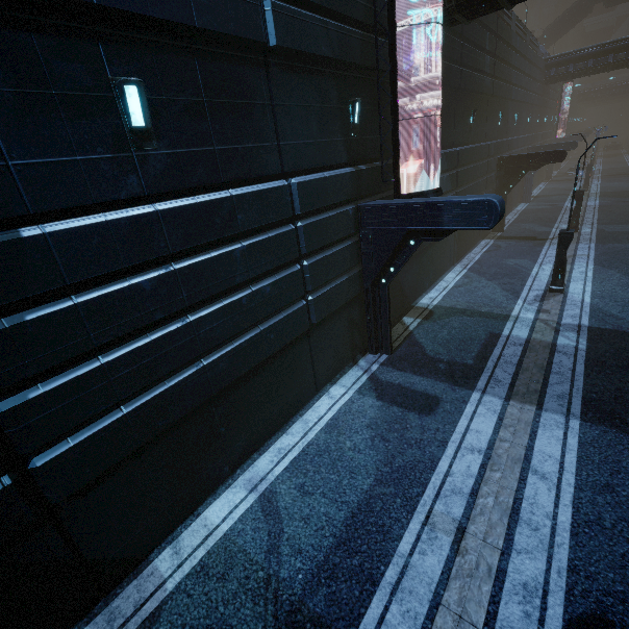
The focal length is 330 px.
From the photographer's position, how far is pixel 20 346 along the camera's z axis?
4008 millimetres

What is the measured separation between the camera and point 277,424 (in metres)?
8.52

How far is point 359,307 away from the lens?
11.0 metres

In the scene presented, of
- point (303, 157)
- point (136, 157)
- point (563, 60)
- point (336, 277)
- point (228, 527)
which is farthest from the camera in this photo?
point (563, 60)

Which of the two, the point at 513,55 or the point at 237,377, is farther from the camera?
the point at 513,55

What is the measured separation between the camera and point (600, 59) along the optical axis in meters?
28.8

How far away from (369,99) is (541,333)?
9.19 metres

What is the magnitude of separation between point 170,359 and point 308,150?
565 cm

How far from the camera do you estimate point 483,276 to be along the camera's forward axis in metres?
16.5

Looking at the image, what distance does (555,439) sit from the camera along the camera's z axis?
7388 mm

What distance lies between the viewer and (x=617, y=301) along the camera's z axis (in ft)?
41.2

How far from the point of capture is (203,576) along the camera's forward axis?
5.75 meters

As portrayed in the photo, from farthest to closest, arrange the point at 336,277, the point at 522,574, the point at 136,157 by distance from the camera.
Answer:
the point at 336,277 > the point at 522,574 > the point at 136,157

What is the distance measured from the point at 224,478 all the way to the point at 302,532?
2.14m

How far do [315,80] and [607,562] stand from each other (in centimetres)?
1051

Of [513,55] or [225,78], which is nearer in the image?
[225,78]

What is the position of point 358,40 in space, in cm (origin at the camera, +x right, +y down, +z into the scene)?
(111, -696, 832)

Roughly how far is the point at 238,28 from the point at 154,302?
16.2 ft

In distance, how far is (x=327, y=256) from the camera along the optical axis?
8.73m

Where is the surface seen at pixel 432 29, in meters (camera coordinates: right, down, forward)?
(4.11, -9.96, 11.52)

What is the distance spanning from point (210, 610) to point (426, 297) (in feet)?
42.8

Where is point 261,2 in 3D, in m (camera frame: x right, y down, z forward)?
(-0.98, -5.81, 6.07)

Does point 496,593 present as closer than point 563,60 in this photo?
Yes
